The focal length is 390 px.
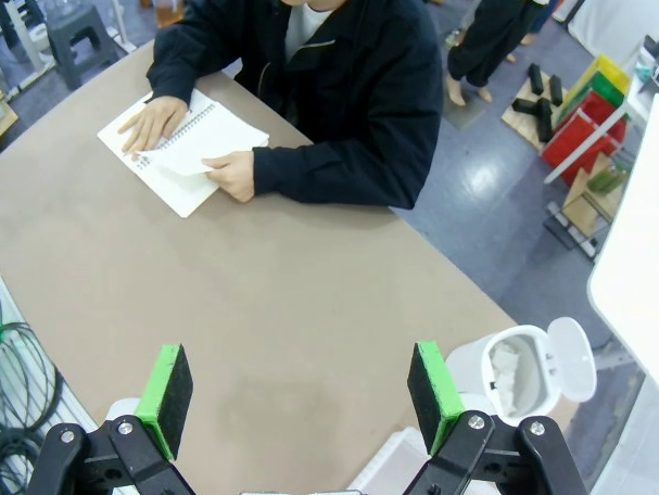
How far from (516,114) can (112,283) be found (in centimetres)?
225.9

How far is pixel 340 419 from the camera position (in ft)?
1.78

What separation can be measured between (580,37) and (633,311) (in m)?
3.34

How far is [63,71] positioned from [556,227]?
2696 millimetres

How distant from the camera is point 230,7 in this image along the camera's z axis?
2.136 ft

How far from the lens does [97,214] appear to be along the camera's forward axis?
607 mm

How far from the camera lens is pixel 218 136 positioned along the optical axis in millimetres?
692

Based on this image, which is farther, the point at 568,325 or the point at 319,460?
the point at 319,460

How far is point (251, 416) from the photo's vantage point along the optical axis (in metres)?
0.53

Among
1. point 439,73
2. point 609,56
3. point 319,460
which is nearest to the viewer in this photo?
point 319,460

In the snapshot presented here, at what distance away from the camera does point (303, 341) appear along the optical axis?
579mm

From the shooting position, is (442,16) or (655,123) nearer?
(655,123)

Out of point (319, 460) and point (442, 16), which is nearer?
point (319, 460)

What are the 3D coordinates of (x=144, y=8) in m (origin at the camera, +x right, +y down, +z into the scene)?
(-1.172, -1.527, 1.990)

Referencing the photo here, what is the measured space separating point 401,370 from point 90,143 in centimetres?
70.3

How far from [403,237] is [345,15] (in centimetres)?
38.8

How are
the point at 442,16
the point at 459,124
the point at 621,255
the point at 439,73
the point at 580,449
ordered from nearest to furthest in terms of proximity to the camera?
the point at 439,73 < the point at 621,255 < the point at 580,449 < the point at 459,124 < the point at 442,16

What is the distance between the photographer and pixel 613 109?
1683 millimetres

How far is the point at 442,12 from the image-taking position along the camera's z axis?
2.35m

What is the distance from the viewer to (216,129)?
696mm

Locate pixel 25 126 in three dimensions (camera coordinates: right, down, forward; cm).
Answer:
(-162.8, -66.2, 159.5)

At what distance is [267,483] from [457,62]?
198.8 centimetres

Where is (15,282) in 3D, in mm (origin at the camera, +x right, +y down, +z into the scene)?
(-556, 57, 539)
